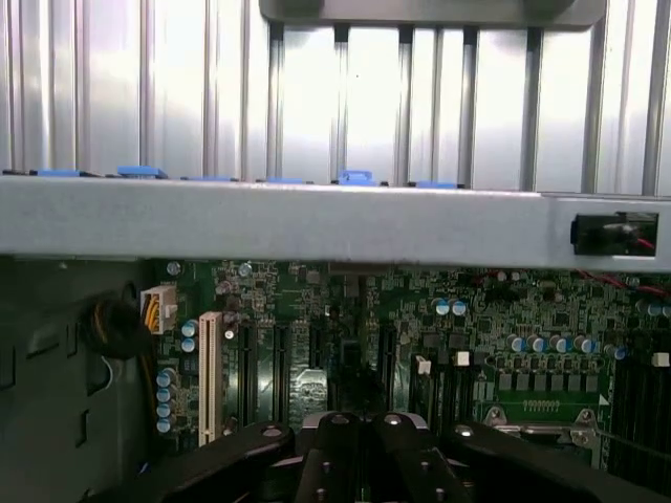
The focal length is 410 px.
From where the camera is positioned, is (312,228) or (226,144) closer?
(312,228)

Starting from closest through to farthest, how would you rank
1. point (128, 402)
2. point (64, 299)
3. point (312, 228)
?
point (312, 228)
point (64, 299)
point (128, 402)

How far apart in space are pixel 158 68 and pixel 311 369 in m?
0.202

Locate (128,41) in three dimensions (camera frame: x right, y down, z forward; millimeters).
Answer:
(-124, -129, 245)

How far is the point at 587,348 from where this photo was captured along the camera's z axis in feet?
0.780

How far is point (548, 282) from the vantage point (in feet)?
0.784

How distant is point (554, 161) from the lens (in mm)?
257

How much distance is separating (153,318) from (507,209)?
186 mm

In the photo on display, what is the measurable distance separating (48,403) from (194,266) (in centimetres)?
9.9

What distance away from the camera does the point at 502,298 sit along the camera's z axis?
0.239 m

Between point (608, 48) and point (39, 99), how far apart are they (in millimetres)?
349

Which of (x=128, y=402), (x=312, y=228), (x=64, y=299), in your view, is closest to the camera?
(x=312, y=228)

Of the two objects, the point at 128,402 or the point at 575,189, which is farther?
the point at 575,189

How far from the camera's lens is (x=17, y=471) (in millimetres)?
147

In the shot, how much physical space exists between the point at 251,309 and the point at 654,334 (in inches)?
9.45

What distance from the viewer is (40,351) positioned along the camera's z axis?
6.12 inches

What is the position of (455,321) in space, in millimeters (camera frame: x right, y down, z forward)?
(71, 38, 242)

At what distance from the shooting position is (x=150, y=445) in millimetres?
240

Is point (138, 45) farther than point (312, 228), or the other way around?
point (138, 45)

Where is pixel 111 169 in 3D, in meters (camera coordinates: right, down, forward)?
(-0.135, -0.053, 0.248)

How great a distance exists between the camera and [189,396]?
0.796 feet

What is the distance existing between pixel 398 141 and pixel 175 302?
16.4 centimetres

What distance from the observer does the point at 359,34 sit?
24.9 centimetres
